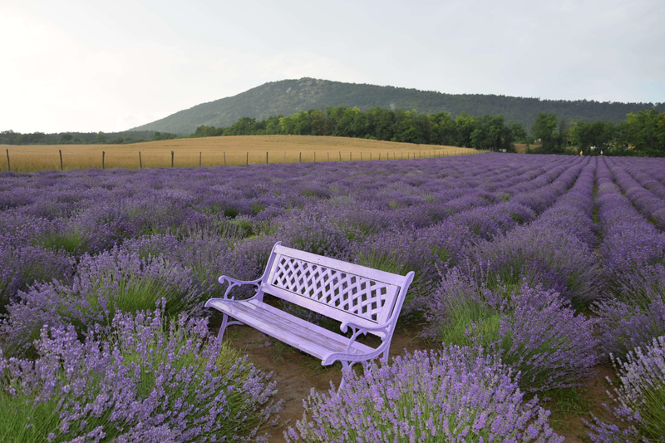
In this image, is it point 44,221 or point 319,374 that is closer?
point 319,374

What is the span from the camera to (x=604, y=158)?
50.4 metres

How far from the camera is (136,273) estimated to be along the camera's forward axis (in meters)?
2.86

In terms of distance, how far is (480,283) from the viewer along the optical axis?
3.64m

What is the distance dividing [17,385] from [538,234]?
441cm

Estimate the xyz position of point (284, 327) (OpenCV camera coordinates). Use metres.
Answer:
(-0.35, 0.77, 2.69)

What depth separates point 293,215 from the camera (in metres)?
5.07

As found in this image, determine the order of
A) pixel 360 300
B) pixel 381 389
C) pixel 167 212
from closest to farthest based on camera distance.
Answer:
pixel 381 389 < pixel 360 300 < pixel 167 212

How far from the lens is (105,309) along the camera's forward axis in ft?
8.05

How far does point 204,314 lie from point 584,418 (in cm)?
287

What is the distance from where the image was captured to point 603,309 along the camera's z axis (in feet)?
9.98

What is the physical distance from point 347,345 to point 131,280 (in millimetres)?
1633

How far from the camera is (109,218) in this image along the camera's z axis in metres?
5.30

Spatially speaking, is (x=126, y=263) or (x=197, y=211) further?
(x=197, y=211)

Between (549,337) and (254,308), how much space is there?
2122mm

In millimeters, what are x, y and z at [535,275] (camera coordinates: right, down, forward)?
(1847, 491, 3367)

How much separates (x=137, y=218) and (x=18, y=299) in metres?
2.36

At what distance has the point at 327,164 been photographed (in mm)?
21828

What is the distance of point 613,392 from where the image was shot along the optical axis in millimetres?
2523

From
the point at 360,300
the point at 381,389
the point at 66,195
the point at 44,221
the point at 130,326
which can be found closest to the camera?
the point at 381,389

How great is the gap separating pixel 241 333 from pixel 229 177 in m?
10.0

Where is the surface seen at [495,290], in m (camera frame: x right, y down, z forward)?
(1.39, 0.59, 3.16)

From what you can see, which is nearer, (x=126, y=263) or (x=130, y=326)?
(x=130, y=326)
